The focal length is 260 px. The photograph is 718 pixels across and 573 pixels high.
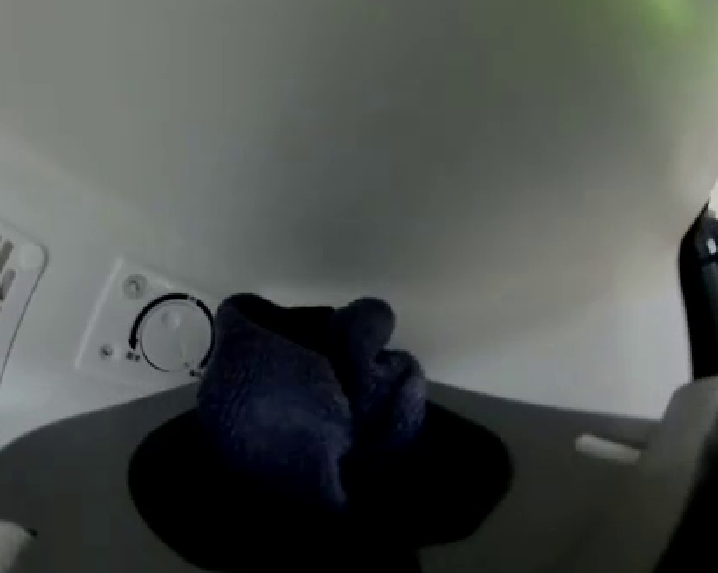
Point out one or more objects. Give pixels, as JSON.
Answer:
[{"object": "cloth", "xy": [308, 390]}, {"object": "round thermostat dial", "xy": [173, 334]}]

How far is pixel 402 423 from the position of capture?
0.262 ft

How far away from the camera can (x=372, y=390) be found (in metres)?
0.085

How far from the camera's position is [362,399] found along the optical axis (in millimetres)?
85

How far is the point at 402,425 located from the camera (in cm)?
8.0
